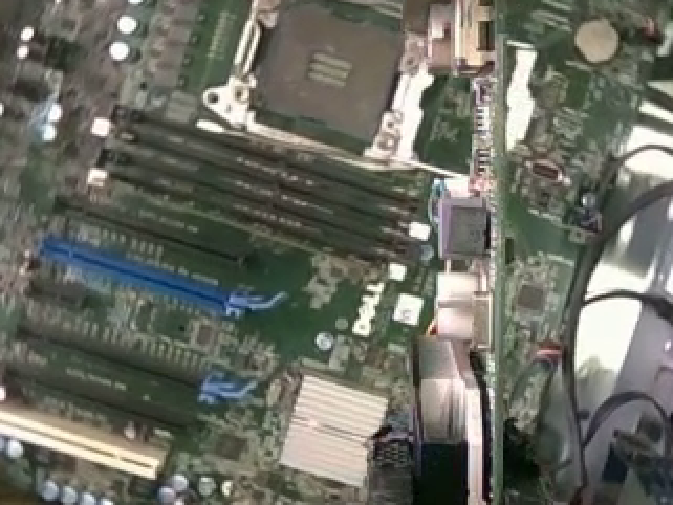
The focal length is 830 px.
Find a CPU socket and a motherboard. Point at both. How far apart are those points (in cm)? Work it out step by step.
CPU socket: at (328, 80), depth ~ 37.9 cm
Motherboard: at (193, 269), depth ~ 38.1 cm
Offset across the image ~ 10.7 cm
Depth offset = 38.1 - 37.9 = 0.2 cm
Distance = sqrt(offset across the image**2 + depth offset**2) = sqrt(10.7**2 + 0.2**2) = 10.7 cm
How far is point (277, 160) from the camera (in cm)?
37.9
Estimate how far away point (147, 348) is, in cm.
38.4
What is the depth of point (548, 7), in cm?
38.2
